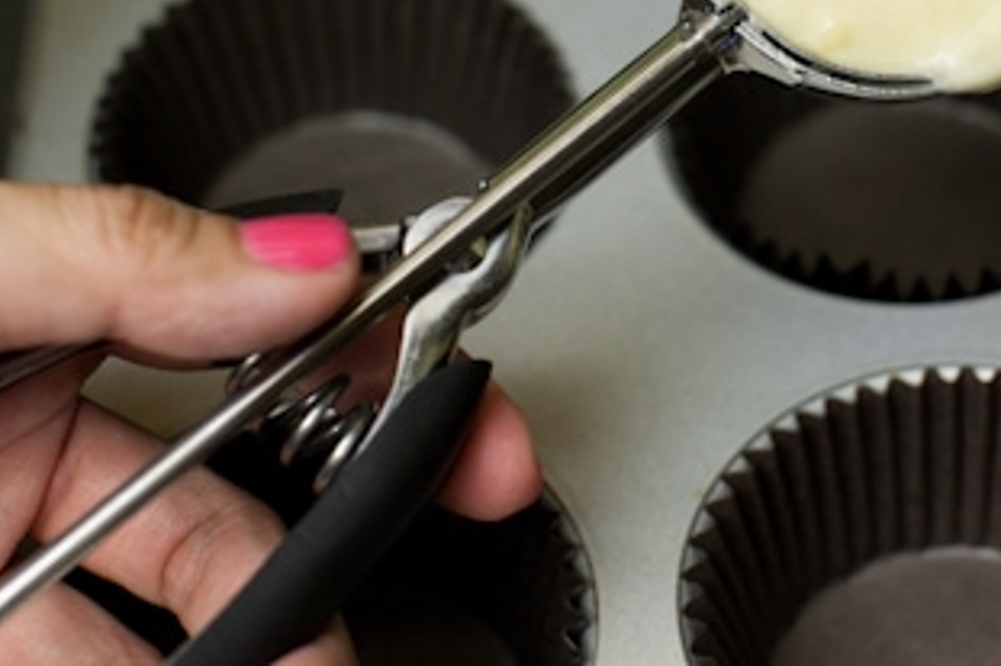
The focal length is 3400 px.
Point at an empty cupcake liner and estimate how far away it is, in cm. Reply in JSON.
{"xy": [329, 85], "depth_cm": 49.3}
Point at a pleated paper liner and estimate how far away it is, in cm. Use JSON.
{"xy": [925, 175], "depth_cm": 49.0}
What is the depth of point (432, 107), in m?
0.494
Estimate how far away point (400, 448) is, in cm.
38.0
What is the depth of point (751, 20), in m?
0.398
